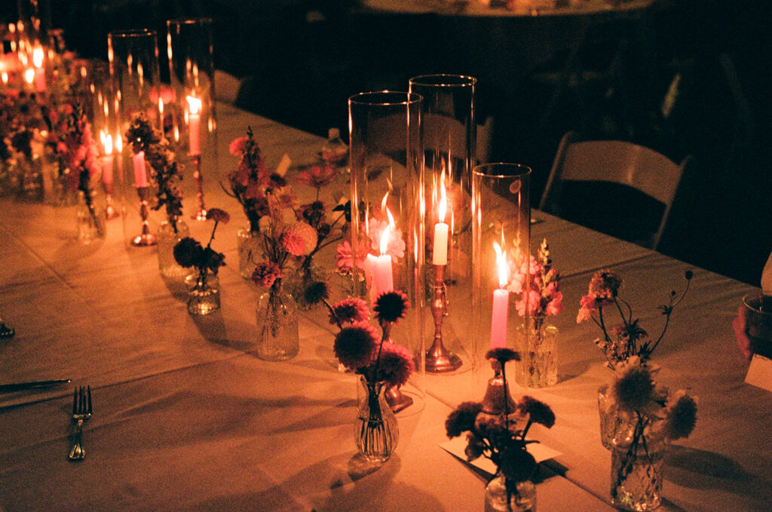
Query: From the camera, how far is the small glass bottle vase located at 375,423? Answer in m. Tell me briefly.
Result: Around 1.44 m.
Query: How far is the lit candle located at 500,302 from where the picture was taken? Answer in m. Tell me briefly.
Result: Somewhere near 1.54 m.
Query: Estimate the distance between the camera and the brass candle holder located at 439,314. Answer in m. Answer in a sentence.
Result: The camera is 1.68 m from the brass candle holder located at 439,314.
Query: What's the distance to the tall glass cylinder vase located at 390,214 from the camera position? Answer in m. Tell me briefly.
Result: Looks like 1.56 m.
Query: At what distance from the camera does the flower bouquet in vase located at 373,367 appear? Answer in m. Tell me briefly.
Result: Somewhere near 1.41 m.
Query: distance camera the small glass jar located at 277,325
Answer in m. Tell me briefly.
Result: Close to 1.70 m.
